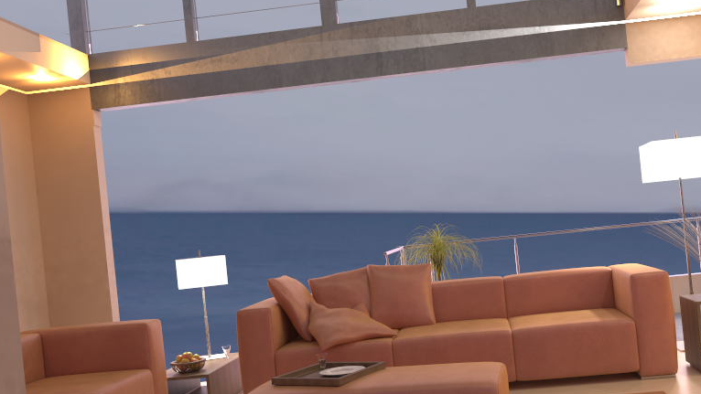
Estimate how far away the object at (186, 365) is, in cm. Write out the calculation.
Edges: (171, 366), (205, 361)
Actual size ~ 23.2 cm
Size in pixels = sqrt((205 - 171)**2 + (366 - 361)**2) = 34 px
Focal length ~ 810 px
Depth = focal length * actual size / size in pixels = 810 * 23.2 / 34 = 552.7 cm
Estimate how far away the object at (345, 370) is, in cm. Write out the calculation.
Edges: (319, 374), (365, 368)
Actual size ~ 24.5 cm
Size in pixels = sqrt((365 - 319)**2 + (374 - 368)**2) = 46 px
Depth = focal length * actual size / size in pixels = 810 * 24.5 / 46 = 431.4 cm
